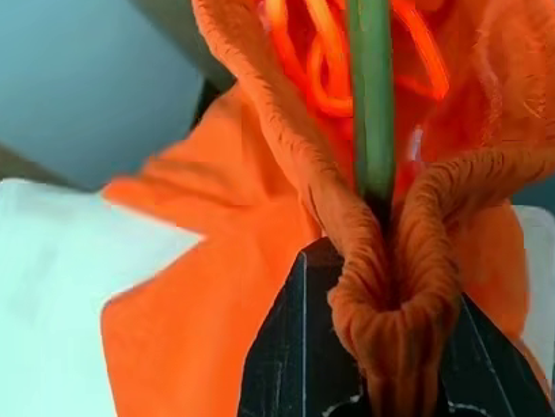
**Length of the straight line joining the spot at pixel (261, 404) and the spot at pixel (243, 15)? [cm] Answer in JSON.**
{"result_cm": 9.2}

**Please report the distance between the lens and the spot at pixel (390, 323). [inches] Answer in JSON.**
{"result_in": 2.4}

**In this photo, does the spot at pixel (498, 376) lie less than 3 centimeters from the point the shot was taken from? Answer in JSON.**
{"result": false}

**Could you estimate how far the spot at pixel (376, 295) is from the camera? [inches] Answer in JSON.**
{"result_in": 2.6}

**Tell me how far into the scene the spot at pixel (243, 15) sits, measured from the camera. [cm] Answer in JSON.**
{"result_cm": 12.4}

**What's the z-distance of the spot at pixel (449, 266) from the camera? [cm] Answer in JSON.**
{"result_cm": 6.6}

